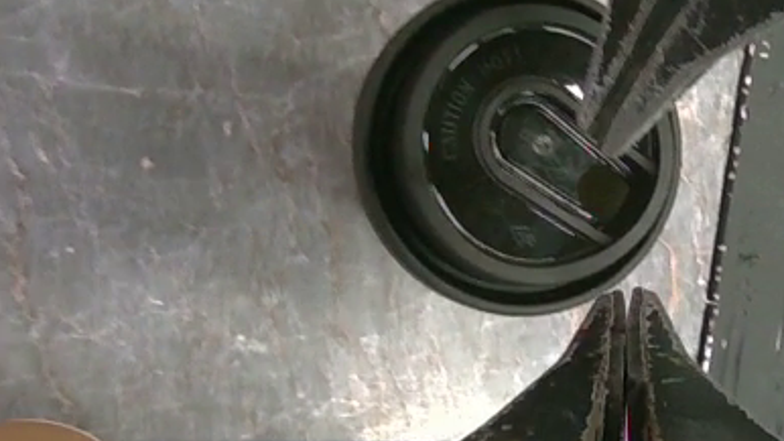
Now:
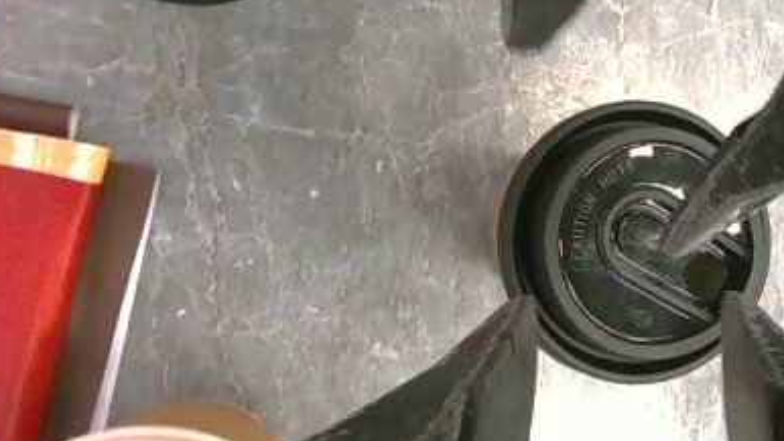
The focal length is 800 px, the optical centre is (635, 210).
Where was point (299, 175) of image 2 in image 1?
[126, 143]
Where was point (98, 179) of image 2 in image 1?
out of view
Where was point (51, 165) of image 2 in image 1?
out of view
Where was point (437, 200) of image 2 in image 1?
[302, 165]
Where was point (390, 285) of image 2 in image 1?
[251, 266]
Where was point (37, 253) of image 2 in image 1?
out of view
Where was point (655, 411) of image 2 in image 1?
hidden
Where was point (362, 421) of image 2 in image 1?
on the gripper
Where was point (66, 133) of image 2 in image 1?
out of view
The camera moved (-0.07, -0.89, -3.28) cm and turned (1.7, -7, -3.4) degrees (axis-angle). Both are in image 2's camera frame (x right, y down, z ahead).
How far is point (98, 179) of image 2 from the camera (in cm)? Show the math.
In image 1: out of view, so can't triangulate
Depth ≈ 26.9 cm
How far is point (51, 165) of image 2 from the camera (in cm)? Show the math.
In image 1: out of view, so can't triangulate
Depth ≈ 26.3 cm
